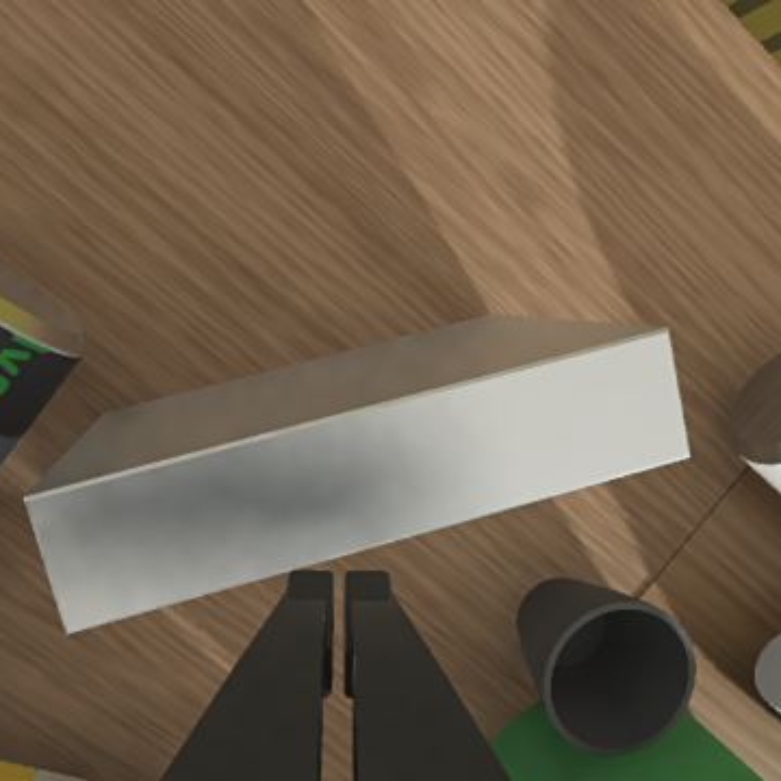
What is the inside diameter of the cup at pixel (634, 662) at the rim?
About 1.7 in.
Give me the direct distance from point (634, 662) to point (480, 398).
About 6.0 in.
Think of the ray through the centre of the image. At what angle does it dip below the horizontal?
About 75°.
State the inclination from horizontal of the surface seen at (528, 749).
About 90°.
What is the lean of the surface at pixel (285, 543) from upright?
About 90°.
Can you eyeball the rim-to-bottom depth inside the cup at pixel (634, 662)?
About 1.5 in.
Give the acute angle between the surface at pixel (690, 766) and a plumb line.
About 0°.
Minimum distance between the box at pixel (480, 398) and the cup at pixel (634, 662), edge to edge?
About 2.3 in.
